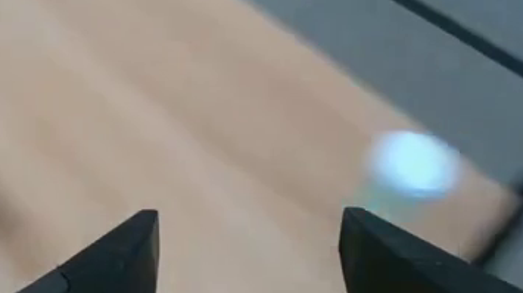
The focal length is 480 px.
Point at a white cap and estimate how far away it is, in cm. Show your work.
Location: (414, 161)
Endpoints: (370, 164), (457, 164)
Size in the image = 457 - 370 = 87 px
Actual size ≈ 4.8 cm
Distance from the camera = focal length × actual size / size in the image = 480 × 4.8 / 87 = 26.5 cm
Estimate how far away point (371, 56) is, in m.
1.692
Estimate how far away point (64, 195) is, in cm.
23.9
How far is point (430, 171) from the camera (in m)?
0.253
